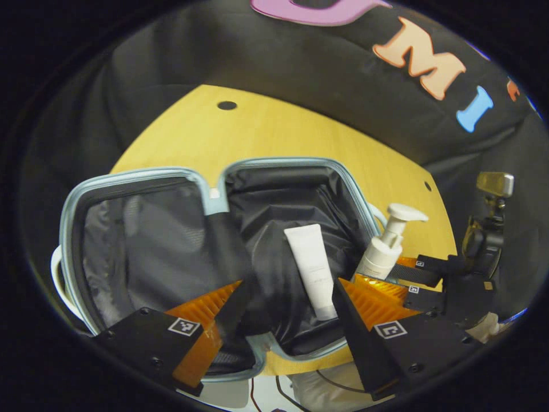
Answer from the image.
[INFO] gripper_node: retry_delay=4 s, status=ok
Quick one: depth of the white pump bottle @ column 386, row 252?

7 inches

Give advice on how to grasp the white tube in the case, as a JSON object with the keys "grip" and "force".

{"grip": "pinch across the narrow width near the middle", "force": "gentle, to avoid squeezing out any contents"}

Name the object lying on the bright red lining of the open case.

The lining is black, not red; a white tube lies on it.

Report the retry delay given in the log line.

4 s

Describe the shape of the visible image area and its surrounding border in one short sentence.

The fisheye view is rounded, with black filling the corners.

